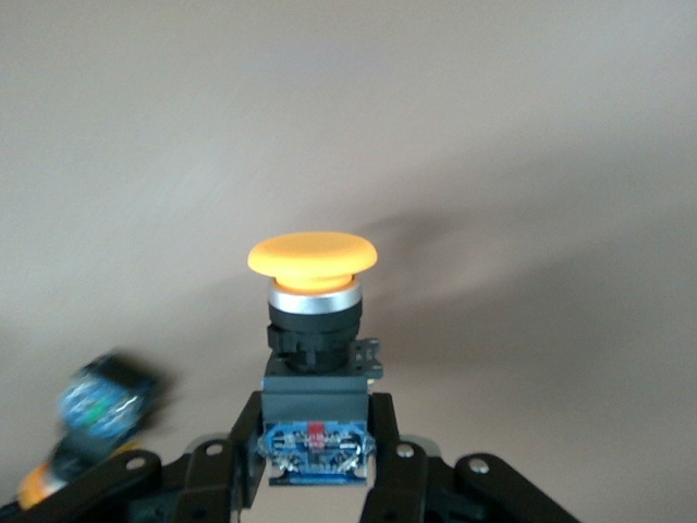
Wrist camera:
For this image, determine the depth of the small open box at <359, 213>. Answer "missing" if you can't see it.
missing
Where in the image do you see a yellow button, and how far from the camera (in cm)? Answer "missing" if you can't see it.
<313, 328>, 12.2 centimetres
